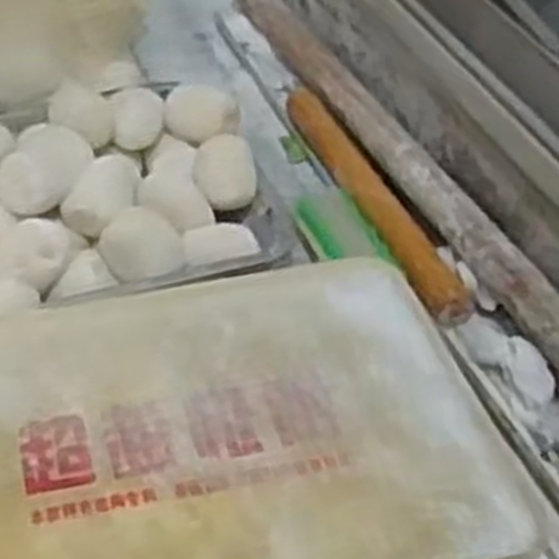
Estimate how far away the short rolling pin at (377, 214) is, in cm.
90.1
